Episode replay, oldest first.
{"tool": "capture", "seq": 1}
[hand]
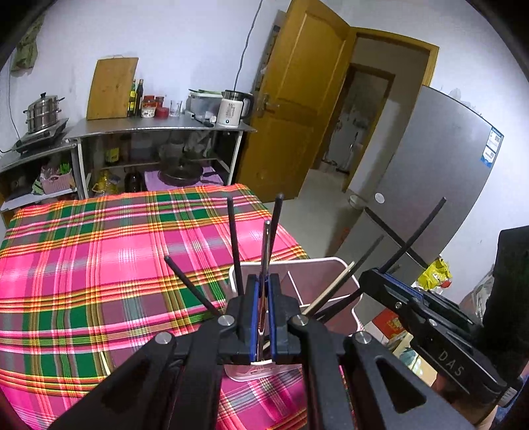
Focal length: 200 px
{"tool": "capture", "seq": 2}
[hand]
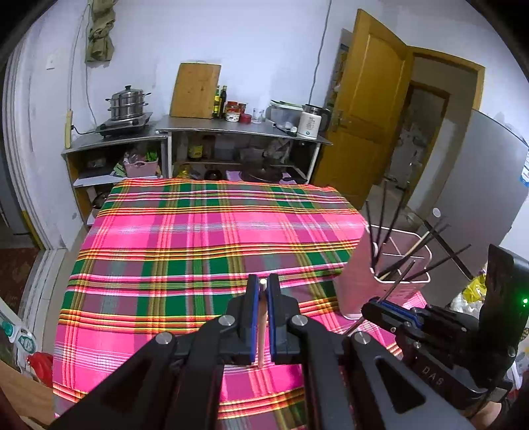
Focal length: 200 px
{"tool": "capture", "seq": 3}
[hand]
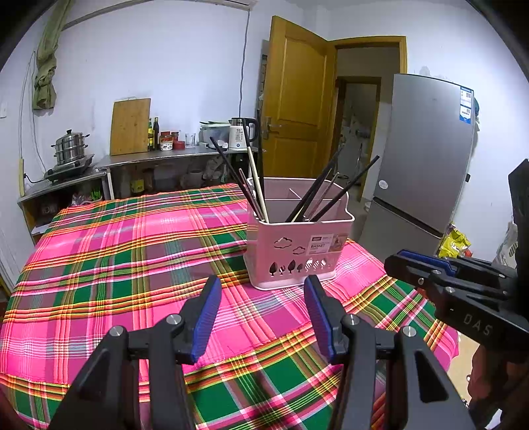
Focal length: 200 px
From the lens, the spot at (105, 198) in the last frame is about nine hundred sixty-four millimetres away.
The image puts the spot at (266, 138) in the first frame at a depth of one thousand four hundred forty-nine millimetres.
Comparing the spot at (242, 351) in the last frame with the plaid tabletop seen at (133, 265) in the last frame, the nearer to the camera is the spot at (242, 351) in the last frame.
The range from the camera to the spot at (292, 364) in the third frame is one hundred eighty-eight millimetres.
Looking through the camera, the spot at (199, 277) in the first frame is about three hundred twenty-eight millimetres away.
